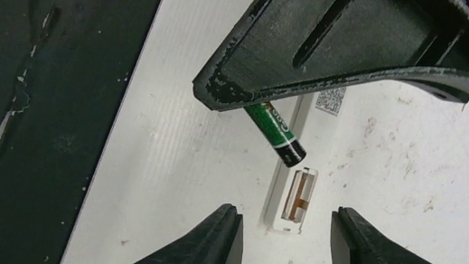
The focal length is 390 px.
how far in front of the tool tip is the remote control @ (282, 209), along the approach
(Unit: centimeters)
12.4
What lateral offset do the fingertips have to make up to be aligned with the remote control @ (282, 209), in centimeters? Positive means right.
-0.7
